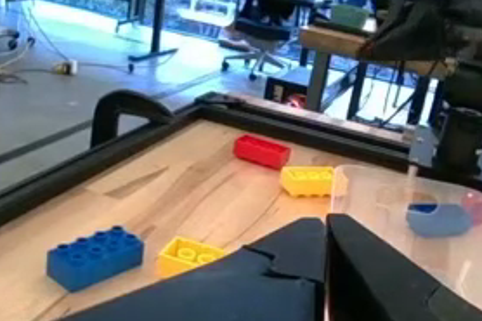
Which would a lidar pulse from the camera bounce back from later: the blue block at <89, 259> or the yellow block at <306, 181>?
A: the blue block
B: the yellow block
B
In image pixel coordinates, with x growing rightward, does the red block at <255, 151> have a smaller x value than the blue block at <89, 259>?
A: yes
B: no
B
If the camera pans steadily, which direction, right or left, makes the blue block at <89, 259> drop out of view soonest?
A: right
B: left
A
